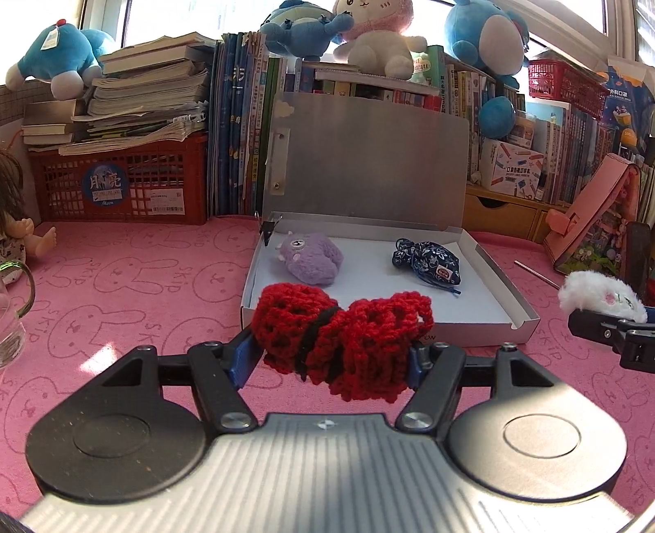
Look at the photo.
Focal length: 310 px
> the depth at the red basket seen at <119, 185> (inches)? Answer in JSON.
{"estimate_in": 15.9}
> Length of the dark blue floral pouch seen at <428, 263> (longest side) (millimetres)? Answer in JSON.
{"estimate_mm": 88}
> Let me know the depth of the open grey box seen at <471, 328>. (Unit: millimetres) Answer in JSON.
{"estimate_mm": 251}
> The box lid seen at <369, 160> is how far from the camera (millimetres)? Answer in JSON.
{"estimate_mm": 438}
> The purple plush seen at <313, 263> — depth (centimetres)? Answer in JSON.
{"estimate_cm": 32.0}
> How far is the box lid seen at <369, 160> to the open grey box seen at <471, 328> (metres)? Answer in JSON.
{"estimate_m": 0.288}
